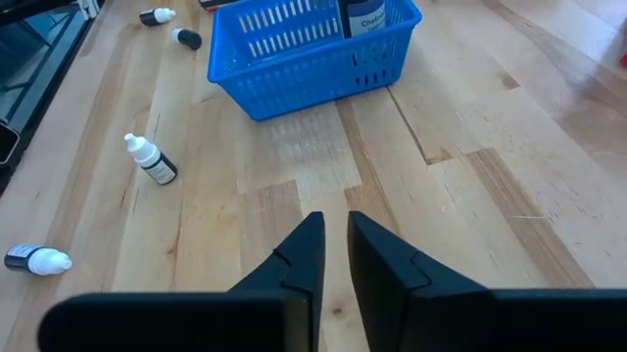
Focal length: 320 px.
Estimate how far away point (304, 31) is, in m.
0.308
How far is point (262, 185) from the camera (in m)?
0.231
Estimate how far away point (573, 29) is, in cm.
25.0
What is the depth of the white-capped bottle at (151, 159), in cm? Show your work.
Actual size ≈ 4.7 cm
Edges: (126, 134), (172, 180)
Size in the image = sqrt((172 - 126)^2 + (180 - 134)^2) = 65 px
Distance = focal length * actual size / size in the image = 320 * 4.7 / 65 = 23.1 cm
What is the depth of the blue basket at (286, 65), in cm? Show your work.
Actual size ≈ 14.5 cm
Edges: (210, 60), (404, 60)
Size in the image = 404 - 210 = 194 px
Distance = focal length * actual size / size in the image = 320 * 14.5 / 194 = 23.9 cm
